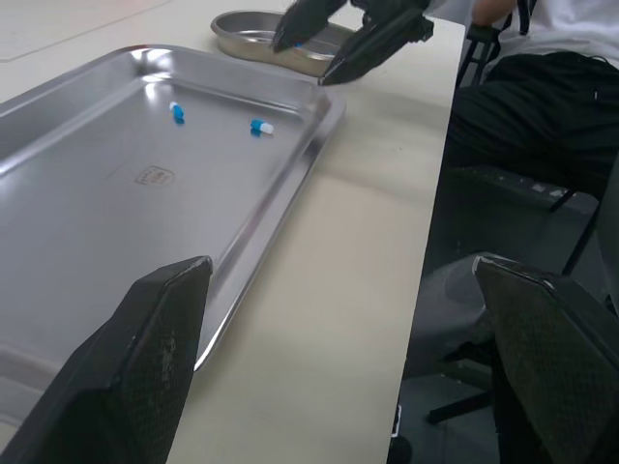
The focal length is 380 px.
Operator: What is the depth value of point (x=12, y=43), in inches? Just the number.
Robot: 15
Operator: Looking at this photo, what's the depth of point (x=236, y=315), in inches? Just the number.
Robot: 7
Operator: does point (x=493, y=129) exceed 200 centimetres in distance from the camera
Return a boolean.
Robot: false
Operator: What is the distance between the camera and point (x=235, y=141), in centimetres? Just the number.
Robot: 29
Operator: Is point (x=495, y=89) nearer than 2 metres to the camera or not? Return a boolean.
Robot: true
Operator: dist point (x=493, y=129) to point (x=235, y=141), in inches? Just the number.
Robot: 31
